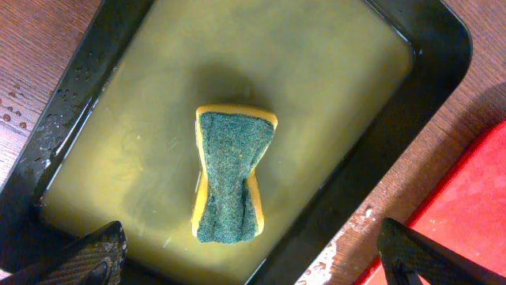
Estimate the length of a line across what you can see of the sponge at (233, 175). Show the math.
Actual size ≈ 9.6 cm
Endpoints: (230, 243), (237, 105)
Size in pixels = √((237 - 230)² + (243 - 105)²) = 138 px
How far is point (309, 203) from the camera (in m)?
0.208
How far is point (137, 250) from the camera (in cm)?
20.2
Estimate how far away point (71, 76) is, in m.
0.135
